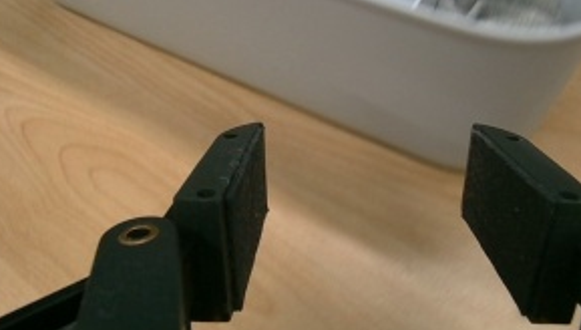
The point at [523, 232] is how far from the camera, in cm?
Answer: The camera is 7.6 cm from the point at [523, 232].
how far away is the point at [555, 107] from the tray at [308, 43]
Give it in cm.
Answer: About 12.3 cm.
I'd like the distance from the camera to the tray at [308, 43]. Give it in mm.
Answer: Maybe 159 mm.
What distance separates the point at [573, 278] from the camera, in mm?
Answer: It's roughly 71 mm from the lens.
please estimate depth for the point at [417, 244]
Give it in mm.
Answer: The depth is 165 mm.
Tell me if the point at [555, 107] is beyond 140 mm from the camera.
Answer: Yes
